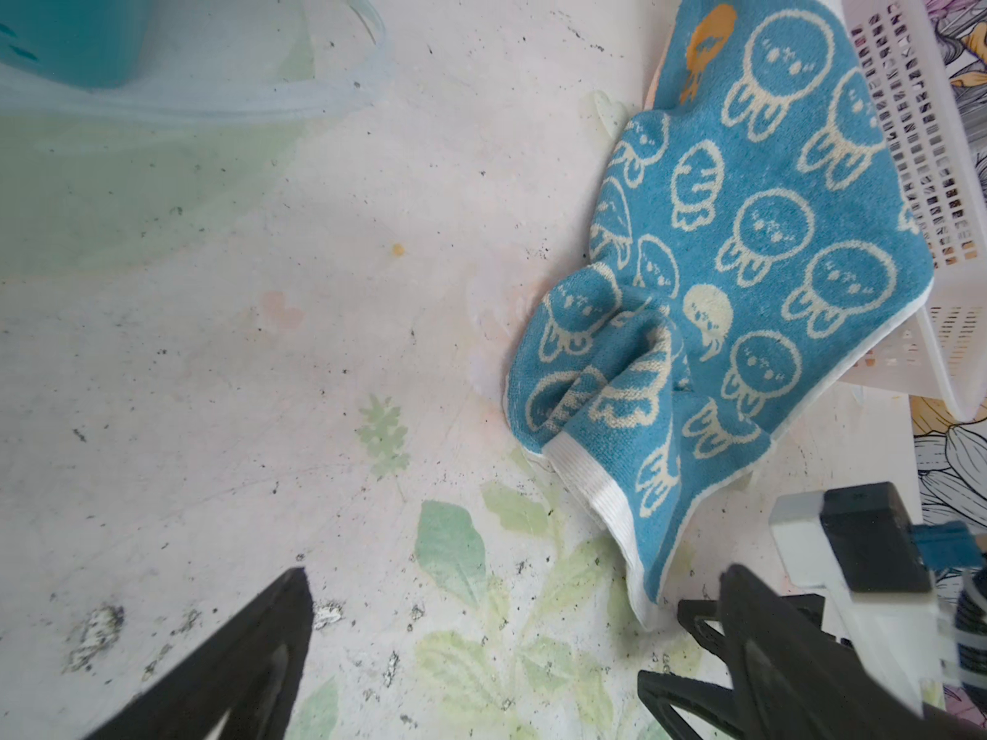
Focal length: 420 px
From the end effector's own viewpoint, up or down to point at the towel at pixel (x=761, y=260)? up
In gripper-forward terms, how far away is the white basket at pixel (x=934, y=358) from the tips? 192 millimeters
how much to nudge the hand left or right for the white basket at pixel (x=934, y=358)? right 291 millimeters
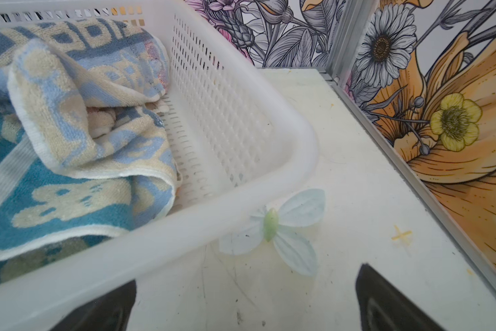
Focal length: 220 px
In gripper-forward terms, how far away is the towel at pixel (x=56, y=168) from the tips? 71 millimeters
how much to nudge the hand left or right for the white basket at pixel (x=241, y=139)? left 2 millimeters
